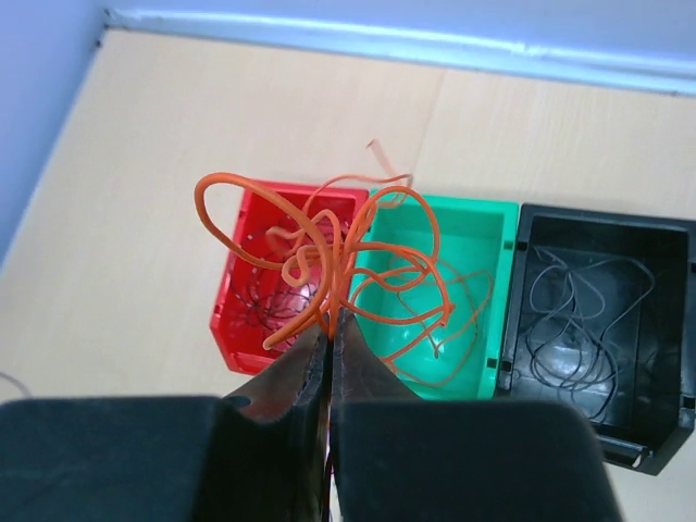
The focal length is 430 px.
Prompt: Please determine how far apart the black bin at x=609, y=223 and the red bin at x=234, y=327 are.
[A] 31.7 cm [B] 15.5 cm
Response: A

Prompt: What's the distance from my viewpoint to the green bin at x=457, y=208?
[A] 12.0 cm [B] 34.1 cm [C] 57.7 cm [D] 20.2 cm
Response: B

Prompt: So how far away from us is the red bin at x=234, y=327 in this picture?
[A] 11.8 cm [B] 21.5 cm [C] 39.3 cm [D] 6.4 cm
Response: C

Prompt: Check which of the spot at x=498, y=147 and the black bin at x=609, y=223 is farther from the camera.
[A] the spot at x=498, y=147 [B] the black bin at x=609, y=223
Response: A

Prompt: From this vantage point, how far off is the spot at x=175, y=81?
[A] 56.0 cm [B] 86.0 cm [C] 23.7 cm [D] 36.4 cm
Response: A

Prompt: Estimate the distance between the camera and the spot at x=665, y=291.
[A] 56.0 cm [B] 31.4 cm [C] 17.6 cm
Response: B

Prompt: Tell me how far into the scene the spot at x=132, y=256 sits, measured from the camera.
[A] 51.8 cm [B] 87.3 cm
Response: A

